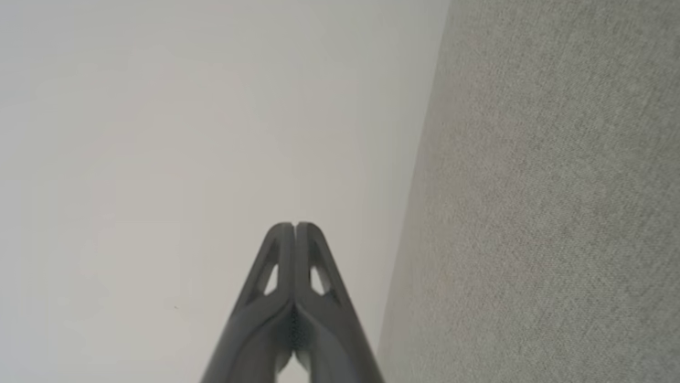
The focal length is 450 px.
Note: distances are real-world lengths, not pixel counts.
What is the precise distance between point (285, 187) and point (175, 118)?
187 mm

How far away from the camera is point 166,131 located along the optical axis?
60.0 cm

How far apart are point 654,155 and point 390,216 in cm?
56.9

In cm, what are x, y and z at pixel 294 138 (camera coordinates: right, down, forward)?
(-6.6, -7.7, 64.3)

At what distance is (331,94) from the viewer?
624 mm

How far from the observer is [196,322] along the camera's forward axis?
0.692 meters

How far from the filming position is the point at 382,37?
0.600 m

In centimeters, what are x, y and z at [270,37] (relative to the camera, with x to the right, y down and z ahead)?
(-9.1, -20.0, 57.7)

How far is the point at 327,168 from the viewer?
67.4cm

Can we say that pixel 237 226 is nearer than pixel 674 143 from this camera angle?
No

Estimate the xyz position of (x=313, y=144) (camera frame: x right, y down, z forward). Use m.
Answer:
(-0.040, -0.068, 0.652)

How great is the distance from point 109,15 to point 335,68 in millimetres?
295

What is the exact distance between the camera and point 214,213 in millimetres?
654

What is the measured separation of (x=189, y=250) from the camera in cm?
65.5

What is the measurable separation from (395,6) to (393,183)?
253 mm

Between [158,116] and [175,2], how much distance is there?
0.149 meters

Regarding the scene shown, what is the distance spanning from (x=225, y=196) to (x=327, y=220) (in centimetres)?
16.6

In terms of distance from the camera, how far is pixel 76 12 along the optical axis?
0.509m

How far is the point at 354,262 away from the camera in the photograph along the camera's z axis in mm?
764
